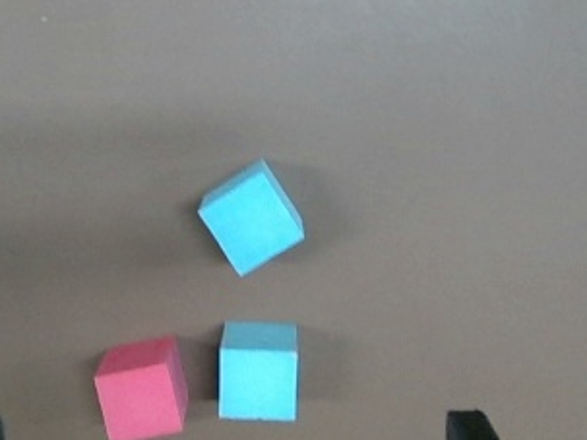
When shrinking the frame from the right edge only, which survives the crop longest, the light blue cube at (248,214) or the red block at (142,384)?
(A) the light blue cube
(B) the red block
B
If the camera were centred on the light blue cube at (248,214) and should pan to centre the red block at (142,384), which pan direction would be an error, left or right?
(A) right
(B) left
A
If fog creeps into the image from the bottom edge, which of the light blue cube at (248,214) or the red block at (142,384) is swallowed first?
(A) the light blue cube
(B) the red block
B
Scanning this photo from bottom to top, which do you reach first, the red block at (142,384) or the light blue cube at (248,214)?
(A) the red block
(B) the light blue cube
A
